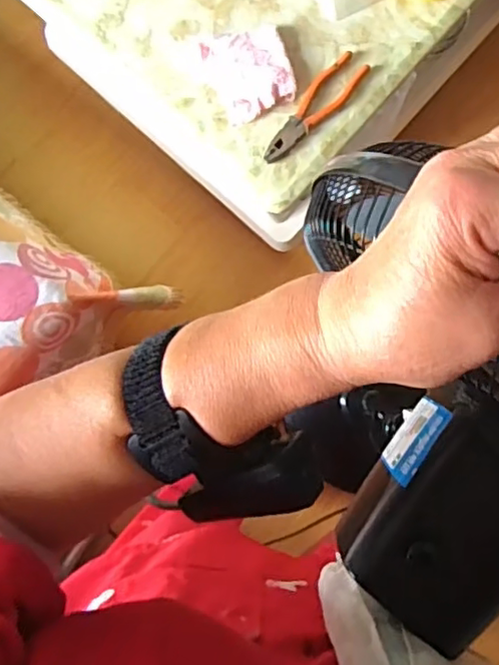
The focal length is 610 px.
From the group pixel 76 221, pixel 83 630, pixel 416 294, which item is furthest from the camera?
pixel 76 221

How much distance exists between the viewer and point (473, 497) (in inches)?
14.35

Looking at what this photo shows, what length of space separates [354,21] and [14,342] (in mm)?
670

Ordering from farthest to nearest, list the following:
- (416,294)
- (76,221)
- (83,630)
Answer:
(76,221), (83,630), (416,294)

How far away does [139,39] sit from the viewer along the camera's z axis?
2.775 ft

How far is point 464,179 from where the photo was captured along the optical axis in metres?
0.192

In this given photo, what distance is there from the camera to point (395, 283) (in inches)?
8.34

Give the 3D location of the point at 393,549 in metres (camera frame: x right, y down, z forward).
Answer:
(0.088, 0.128, 0.378)

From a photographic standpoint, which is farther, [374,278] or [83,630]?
[83,630]

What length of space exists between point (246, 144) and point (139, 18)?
24.2cm

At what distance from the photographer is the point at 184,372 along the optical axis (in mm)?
264

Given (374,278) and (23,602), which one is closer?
(374,278)

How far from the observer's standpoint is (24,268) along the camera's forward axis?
3.084ft

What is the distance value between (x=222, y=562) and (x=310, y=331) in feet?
1.117

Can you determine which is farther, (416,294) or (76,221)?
(76,221)

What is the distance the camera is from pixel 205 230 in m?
1.321

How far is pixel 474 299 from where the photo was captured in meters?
0.201

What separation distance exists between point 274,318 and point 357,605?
22.6 cm

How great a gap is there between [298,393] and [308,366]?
14 mm

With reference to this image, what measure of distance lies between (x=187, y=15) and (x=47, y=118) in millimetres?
644

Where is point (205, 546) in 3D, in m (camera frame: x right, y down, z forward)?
(-0.033, 0.176, 0.547)

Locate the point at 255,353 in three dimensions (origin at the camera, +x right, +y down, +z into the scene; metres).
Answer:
(0.003, 0.007, 0.253)

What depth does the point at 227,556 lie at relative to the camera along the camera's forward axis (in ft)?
1.774
